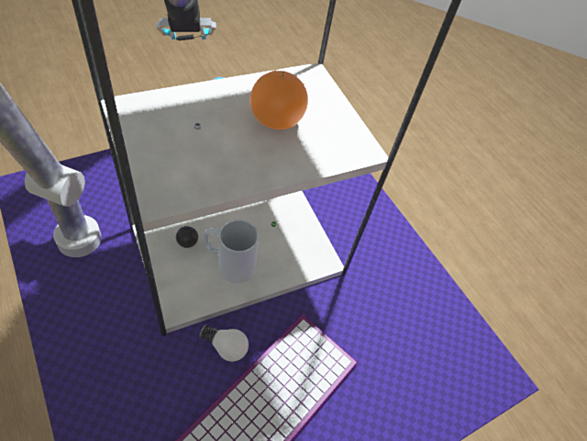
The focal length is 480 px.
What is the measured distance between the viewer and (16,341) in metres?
1.609

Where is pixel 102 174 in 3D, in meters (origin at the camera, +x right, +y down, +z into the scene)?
(-0.412, -0.100, 1.023)

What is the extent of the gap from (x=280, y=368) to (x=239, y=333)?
0.300 ft

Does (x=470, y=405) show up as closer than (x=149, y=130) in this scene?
No

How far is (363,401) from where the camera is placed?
80.5 centimetres

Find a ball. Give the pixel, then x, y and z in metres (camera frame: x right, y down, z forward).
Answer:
[186,236], at (-0.200, 0.030, 0.888)

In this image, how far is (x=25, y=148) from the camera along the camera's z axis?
0.659 metres

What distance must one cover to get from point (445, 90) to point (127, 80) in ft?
5.787

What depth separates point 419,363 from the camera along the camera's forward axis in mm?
858

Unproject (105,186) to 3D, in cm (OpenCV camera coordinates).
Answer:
(-39.7, -7.3, 100.5)

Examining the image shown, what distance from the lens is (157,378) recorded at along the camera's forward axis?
30.93 inches

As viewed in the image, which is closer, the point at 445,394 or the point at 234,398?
the point at 234,398

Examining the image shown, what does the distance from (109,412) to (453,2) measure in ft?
2.431

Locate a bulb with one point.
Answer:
[227,342]

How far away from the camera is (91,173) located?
3.348 feet

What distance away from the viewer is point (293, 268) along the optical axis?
3.024ft

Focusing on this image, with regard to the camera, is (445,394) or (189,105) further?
(445,394)

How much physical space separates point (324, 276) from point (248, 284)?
148 millimetres

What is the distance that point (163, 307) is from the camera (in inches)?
33.13
